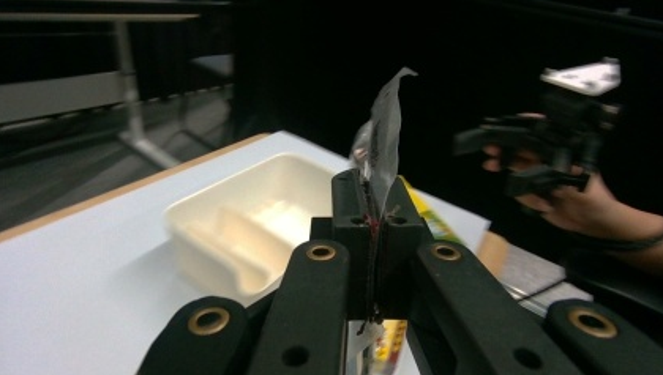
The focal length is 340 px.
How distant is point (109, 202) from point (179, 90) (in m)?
2.202

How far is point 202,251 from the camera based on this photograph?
0.357 meters

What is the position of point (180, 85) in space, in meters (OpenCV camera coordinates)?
(-1.078, -0.730, 2.445)

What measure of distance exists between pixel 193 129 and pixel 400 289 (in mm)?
2278

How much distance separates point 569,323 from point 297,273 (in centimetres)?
4.6

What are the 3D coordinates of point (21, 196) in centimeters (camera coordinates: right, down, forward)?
(-128.8, 3.6, 141.4)

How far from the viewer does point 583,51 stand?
888mm

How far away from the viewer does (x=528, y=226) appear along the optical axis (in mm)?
1087

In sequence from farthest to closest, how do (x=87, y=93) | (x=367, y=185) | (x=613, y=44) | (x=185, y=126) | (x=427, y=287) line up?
(x=185, y=126) > (x=87, y=93) > (x=613, y=44) > (x=367, y=185) > (x=427, y=287)

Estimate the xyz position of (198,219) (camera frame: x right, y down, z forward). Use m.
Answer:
(-0.170, 0.041, 0.435)

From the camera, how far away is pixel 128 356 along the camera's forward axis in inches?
13.18

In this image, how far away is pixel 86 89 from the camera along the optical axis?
62.29 inches

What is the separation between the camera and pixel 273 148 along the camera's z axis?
0.751 meters

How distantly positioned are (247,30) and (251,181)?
3.640 feet

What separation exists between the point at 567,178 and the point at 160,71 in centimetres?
252.2

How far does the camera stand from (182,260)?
0.399 meters

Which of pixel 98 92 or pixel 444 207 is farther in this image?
pixel 98 92

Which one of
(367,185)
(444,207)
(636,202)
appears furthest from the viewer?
(636,202)

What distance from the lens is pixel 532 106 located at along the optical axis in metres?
0.986

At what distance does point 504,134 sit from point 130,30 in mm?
2338

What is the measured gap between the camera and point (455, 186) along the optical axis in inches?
46.12

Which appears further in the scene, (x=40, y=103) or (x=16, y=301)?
(x=40, y=103)

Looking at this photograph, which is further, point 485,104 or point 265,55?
point 265,55
